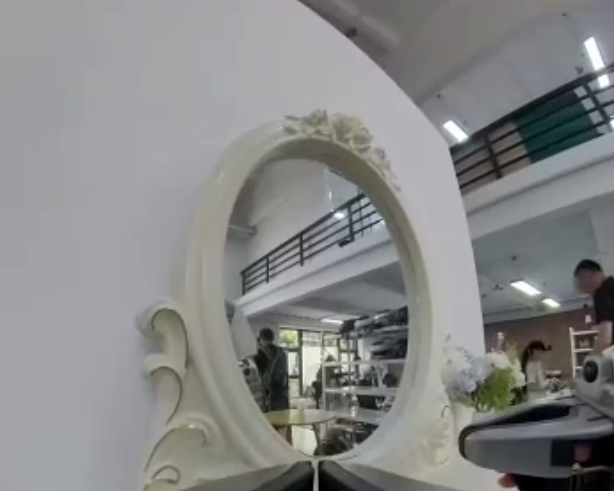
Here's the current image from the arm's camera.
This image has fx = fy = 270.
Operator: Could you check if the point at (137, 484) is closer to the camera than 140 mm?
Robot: nope
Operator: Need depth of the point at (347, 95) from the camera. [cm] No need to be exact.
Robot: About 72 cm from the camera.
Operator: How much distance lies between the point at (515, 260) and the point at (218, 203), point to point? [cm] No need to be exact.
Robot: Around 467 cm, point to point.
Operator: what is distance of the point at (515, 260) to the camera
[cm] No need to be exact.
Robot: About 362 cm from the camera.
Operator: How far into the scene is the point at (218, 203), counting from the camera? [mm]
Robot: Somewhere near 347 mm.
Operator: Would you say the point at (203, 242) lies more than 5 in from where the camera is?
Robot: yep
